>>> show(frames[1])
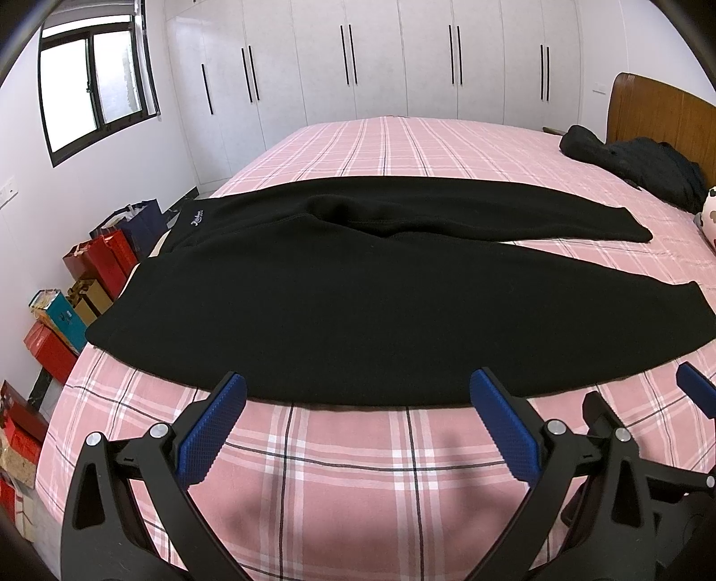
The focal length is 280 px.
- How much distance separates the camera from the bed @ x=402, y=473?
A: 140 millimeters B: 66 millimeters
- A: 140 millimeters
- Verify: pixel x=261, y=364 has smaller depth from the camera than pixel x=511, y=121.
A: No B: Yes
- B: Yes
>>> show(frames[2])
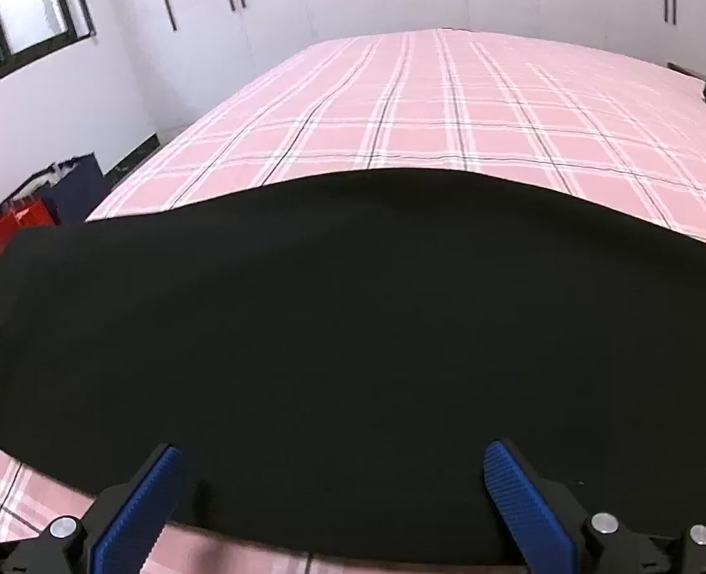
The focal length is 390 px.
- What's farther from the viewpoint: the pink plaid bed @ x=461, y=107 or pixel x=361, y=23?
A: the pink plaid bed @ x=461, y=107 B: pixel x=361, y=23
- B: pixel x=361, y=23
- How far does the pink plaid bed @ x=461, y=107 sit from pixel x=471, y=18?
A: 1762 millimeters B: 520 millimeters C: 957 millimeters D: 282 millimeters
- A: 1762 millimeters
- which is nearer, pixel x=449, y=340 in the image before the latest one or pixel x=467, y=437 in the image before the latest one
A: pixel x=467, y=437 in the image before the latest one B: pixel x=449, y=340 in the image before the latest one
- A: pixel x=467, y=437 in the image before the latest one
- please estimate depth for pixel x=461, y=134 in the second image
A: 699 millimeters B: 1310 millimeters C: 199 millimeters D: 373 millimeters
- D: 373 millimeters
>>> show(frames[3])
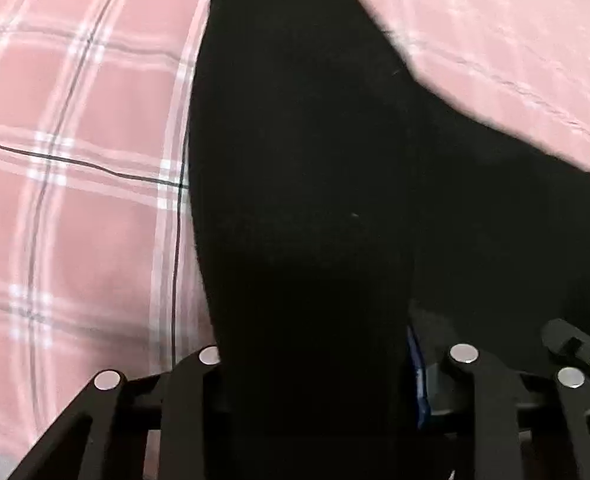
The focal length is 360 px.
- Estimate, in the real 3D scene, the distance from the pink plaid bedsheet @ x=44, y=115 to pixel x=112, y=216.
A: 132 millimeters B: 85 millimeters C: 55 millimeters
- B: 85 millimeters
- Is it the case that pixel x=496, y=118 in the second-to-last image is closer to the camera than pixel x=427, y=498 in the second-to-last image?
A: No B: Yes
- A: No
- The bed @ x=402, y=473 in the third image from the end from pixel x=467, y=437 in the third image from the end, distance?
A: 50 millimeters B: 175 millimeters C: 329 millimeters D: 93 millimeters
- A: 50 millimeters
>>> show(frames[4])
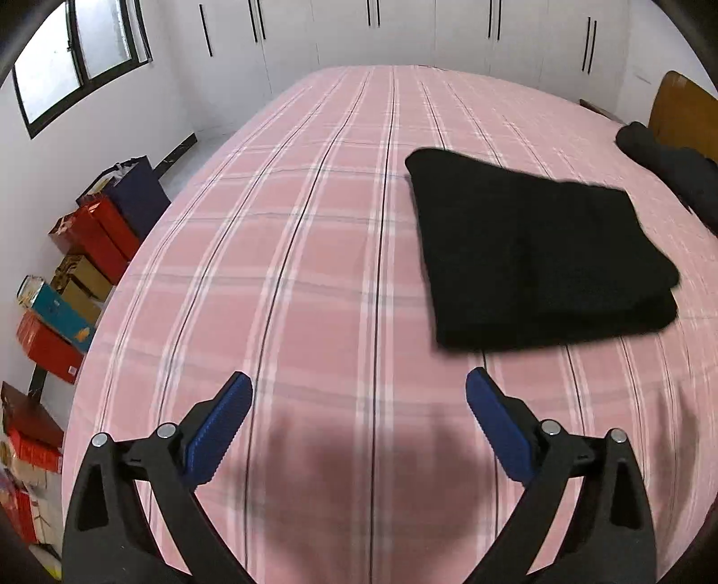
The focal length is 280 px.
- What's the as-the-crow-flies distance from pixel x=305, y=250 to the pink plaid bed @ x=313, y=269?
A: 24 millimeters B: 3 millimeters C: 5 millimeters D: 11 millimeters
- A: 24 millimeters
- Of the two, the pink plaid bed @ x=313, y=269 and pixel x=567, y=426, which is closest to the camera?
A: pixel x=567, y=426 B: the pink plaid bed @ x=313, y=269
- A: pixel x=567, y=426
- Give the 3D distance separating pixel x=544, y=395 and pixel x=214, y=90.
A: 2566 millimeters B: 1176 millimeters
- A: 2566 millimeters
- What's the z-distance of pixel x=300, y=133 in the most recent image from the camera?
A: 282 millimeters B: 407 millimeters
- B: 407 millimeters
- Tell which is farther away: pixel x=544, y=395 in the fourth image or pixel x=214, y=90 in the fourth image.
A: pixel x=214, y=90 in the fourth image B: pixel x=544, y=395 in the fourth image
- A: pixel x=214, y=90 in the fourth image
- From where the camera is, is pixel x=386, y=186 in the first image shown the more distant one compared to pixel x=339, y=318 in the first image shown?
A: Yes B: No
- A: Yes
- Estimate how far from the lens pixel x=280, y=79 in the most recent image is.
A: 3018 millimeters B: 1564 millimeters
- B: 1564 millimeters
